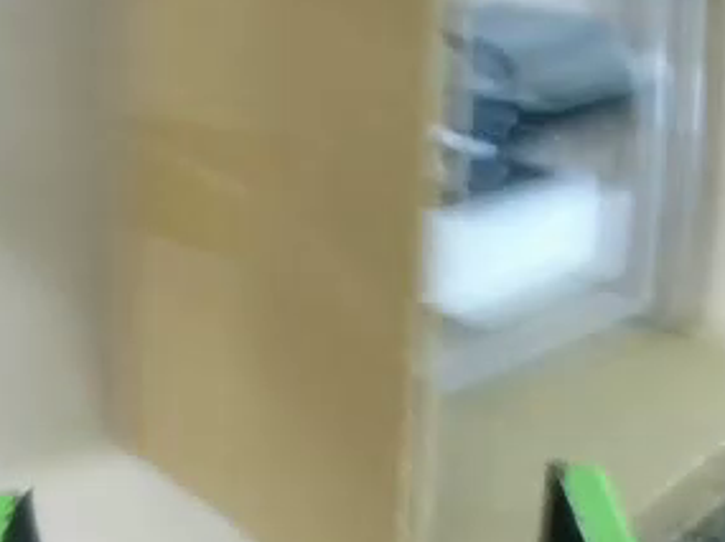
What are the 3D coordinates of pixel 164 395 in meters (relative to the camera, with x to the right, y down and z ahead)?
(-0.084, 0.054, 0.382)

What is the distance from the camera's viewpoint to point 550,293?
619 mm

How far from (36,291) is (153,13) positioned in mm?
128

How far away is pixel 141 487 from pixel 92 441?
0.134 feet

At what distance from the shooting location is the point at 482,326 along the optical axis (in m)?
0.573

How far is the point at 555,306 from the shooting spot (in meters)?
0.623

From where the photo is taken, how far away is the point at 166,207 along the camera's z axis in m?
0.361

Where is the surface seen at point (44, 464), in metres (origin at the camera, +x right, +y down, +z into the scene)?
(-0.144, 0.090, 0.396)

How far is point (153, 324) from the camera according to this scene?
38.1cm

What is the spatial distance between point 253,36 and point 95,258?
14.2cm

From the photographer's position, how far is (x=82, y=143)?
14.78 inches

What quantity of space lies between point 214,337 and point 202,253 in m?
0.032

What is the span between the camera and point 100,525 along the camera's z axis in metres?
0.425

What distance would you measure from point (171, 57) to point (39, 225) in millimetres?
92

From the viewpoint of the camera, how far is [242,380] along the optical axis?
0.330 m

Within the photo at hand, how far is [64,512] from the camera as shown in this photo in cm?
40.9

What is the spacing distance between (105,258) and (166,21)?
0.111m

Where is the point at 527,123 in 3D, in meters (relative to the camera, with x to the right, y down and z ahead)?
(0.102, -0.089, 0.552)
